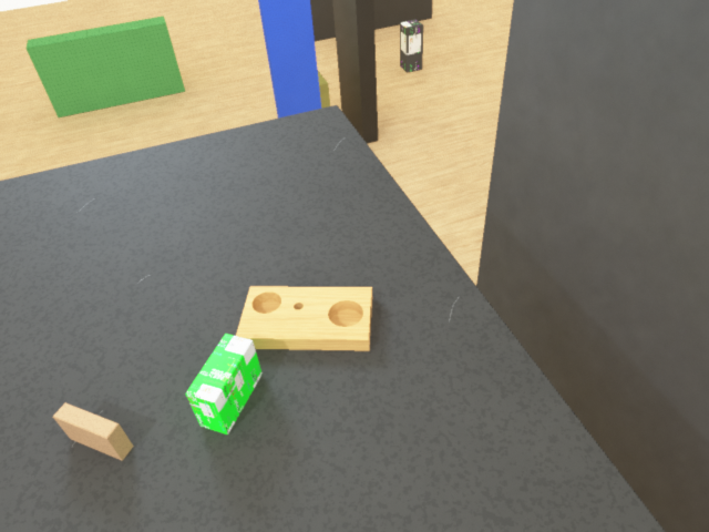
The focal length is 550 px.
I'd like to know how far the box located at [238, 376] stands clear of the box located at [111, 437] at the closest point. 5.8 cm
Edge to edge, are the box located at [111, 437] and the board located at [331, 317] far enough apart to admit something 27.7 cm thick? No
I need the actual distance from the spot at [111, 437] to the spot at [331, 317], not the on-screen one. 22.8 cm
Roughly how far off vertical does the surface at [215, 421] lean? 0°
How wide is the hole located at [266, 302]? 3.1 cm
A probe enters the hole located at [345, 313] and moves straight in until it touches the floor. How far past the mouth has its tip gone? 1.5 cm
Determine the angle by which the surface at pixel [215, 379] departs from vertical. 90°
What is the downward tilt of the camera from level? 43°
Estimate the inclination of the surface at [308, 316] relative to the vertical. 90°
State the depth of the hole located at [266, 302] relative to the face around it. 1.4 cm
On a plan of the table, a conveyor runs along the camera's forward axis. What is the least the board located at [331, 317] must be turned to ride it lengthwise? 83°
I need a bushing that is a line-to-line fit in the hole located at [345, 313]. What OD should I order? 3.6 cm
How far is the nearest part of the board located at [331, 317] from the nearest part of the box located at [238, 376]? 2.3 cm
